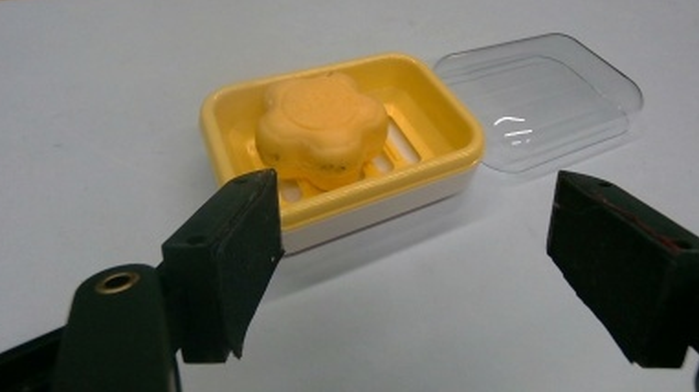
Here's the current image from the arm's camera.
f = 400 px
(1) Camera distance of the flower-shaped soap? I need it in centimetres. Number only.
Solution: 17.7
(2) 9 cm: is the flower-shaped soap wider than that?
Solution: no
(3) Taking depth into account, what's the distance between the flower-shaped soap @ (320, 134) and the yellow soap dish @ (421, 171)? I need it in centimetres. Number only.
Solution: 4.8
(4) How far does the yellow soap dish lie from the point of view of this shot? I need it in centimetres. Number only.
Solution: 18.2
